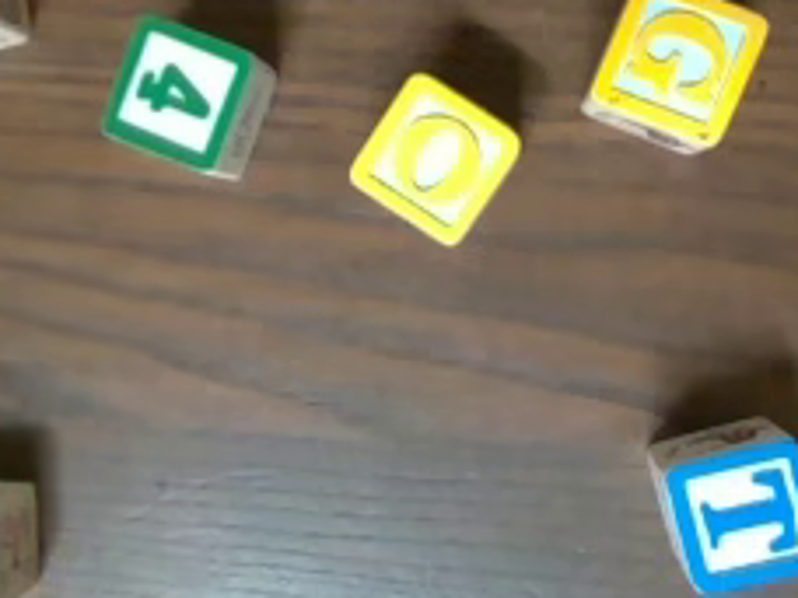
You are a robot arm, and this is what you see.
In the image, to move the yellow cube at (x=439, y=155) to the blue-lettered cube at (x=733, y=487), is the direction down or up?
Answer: down
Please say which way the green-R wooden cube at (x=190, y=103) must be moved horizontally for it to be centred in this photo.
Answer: right
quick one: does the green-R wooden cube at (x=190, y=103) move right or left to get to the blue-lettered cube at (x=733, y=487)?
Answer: right
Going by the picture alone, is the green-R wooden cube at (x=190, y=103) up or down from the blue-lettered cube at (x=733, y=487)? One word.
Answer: up
